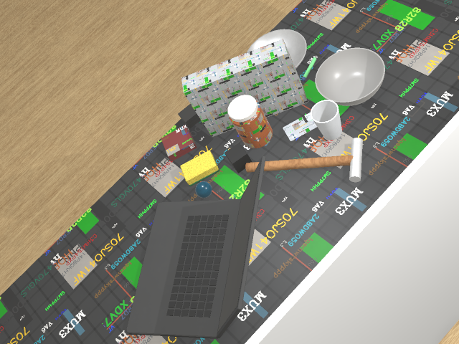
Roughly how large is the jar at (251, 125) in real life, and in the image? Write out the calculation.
Actual span: about 14.4 cm
Edge pixels: (237, 98), (262, 146)
Span in pixels = sqrt((262 - 237)^2 + (146 - 98)^2) = 54 px
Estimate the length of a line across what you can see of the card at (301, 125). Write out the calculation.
Actual span: about 7.4 cm
Edge pixels: (287, 134), (312, 120)
Span in pixels = sqrt((312 - 287)^2 + (134 - 120)^2) = 29 px
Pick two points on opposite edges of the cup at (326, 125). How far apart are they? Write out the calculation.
Actual span: about 9.8 cm
Edge pixels: (322, 100), (329, 139)
Span in pixels = sqrt((329 - 322)^2 + (139 - 100)^2) = 40 px
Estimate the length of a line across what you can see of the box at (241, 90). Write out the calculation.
Actual span: about 27.6 cm
Edge pixels: (194, 109), (295, 70)
Span in pixels = sqrt((295 - 194)^2 + (109 - 70)^2) = 108 px
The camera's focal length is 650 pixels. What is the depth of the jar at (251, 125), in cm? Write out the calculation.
Distance from the camera = focal length * actual span / span in pixels = 650 * 14.4 / 54 = 173.3 cm
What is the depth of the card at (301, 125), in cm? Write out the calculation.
Distance from the camera = focal length * actual span / span in pixels = 650 * 7.4 / 29 = 165.9 cm
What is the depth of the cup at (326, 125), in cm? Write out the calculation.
Distance from the camera = focal length * actual span / span in pixels = 650 * 9.8 / 40 = 159.3 cm
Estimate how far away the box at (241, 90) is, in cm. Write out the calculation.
Distance from the camera = focal length * actual span / span in pixels = 650 * 27.6 / 108 = 166.1 cm
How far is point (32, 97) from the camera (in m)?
3.184
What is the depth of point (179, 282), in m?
1.547
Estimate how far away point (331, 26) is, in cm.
184.0
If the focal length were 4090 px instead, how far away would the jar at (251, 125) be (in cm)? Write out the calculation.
Distance from the camera = focal length * actual span / span in pixels = 4090 * 14.4 / 54 = 1090.7 cm
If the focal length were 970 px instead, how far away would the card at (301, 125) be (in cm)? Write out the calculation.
Distance from the camera = focal length * actual span / span in pixels = 970 * 7.4 / 29 = 247.5 cm
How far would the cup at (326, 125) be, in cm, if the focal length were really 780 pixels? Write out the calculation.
Distance from the camera = focal length * actual span / span in pixels = 780 * 9.8 / 40 = 191.1 cm
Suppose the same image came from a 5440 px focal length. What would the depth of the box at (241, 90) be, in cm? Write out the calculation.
Distance from the camera = focal length * actual span / span in pixels = 5440 * 27.6 / 108 = 1390.2 cm
